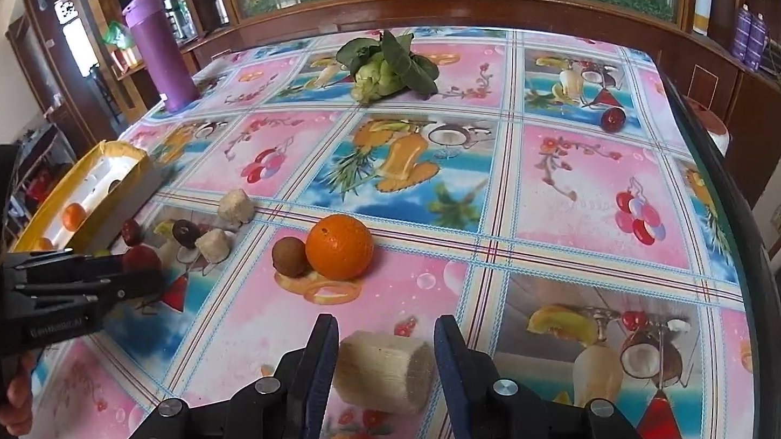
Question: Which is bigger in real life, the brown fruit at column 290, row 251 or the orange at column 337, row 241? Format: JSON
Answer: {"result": "orange"}

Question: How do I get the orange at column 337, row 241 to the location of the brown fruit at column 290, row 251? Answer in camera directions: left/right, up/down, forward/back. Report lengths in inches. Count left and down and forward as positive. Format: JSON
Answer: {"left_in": 1.1, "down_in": 0.2, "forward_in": 0.5}

